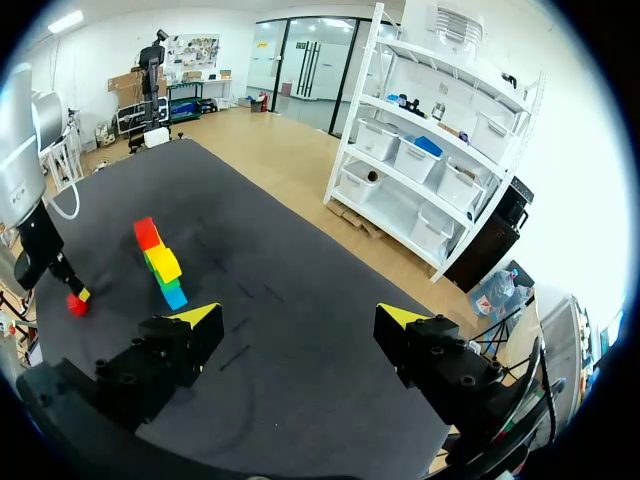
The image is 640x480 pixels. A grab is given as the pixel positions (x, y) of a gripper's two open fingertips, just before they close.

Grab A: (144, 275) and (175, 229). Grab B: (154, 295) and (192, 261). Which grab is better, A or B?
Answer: B

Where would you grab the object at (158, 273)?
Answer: [[135, 259], [172, 238]]

